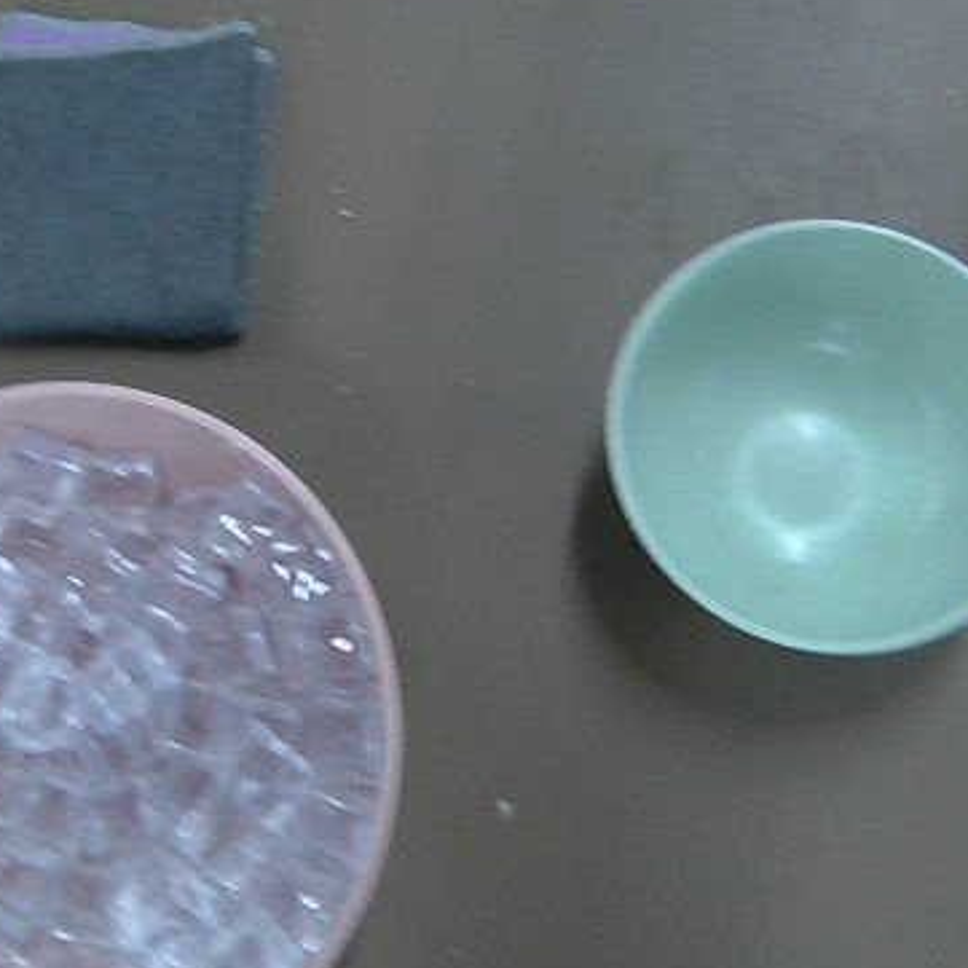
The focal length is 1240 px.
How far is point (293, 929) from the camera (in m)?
0.343
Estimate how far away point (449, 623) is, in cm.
43.3
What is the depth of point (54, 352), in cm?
47.1
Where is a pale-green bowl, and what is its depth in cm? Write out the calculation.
Position in the image: (835, 416)
Endpoints: (836, 221), (836, 652)
Size in the image = 652 - 221 = 431 px
True size ≈ 13.5 cm
Distance = focal length × true size / size in the image = 1240 × 13.5 / 431 = 38.8 cm
